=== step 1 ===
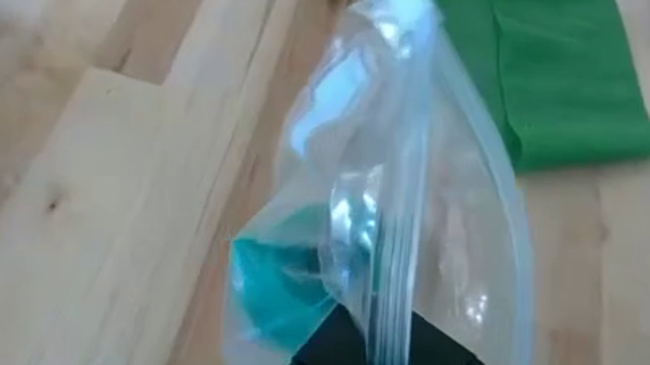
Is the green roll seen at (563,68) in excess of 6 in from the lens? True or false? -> true
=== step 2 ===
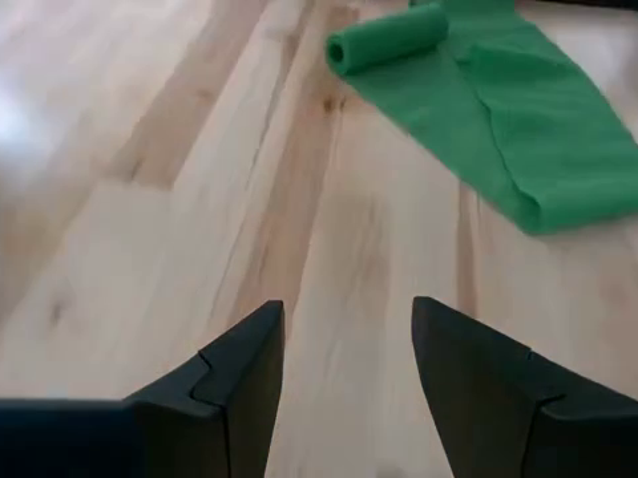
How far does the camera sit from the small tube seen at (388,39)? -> around 13.0 in
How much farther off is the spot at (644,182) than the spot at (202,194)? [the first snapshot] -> around 2.0 in
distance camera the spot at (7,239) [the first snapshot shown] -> around 9.7 in
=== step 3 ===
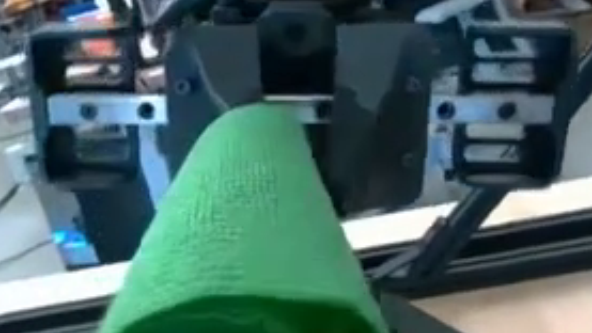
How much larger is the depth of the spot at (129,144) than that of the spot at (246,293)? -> around 6.3 in
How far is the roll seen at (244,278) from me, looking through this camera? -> around 3.3 in
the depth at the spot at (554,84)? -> around 9.2 in
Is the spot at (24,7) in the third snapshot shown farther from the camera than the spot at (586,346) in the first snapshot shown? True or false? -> true
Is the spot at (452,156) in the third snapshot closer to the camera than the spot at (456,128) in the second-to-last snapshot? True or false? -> true
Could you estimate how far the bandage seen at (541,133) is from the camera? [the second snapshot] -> around 11.7 in
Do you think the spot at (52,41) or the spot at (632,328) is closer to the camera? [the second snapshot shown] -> the spot at (632,328)
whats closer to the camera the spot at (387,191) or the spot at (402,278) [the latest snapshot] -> the spot at (387,191)
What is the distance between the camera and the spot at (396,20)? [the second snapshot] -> around 13.1 in
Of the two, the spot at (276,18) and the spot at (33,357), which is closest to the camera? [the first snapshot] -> the spot at (33,357)
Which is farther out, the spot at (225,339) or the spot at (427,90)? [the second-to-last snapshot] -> the spot at (427,90)
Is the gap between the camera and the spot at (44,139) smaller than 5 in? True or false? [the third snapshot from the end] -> false
